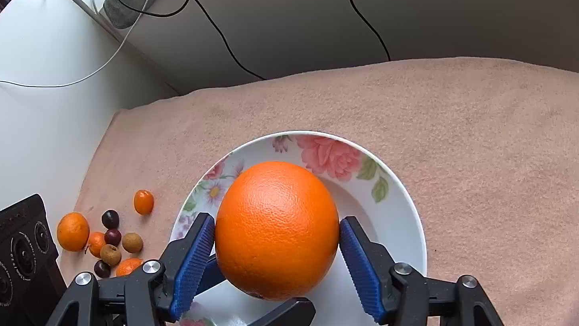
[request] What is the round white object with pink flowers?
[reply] It is a plate with a floral pattern.
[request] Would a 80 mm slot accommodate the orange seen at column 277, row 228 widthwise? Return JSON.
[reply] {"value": true}
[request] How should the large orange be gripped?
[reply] Hold it firmly enough that it doesn't slip, but gently enough not to squash it.
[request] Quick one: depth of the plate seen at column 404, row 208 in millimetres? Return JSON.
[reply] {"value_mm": 113}
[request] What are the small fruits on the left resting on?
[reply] The fuzzy peach cloth
